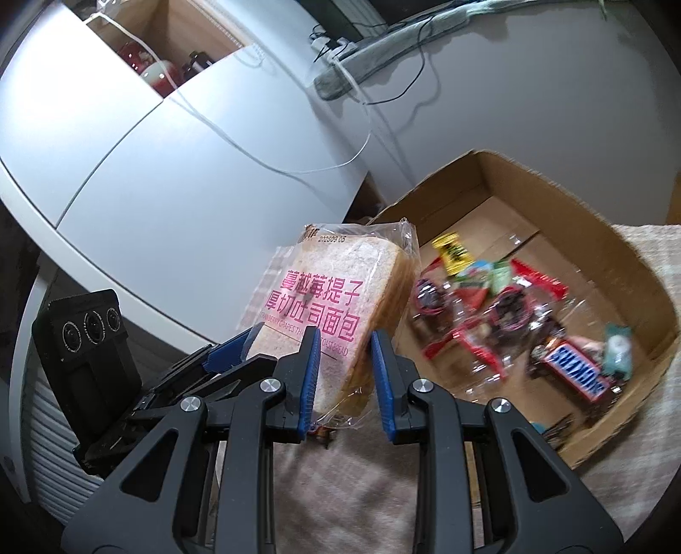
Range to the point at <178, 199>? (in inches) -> 15.5
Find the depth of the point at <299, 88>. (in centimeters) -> 57.3
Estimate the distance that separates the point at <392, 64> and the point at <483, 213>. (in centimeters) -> 43.8
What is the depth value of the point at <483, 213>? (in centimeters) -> 25.3
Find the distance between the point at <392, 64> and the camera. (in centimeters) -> 44.3
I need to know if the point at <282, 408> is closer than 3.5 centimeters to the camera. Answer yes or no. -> No.
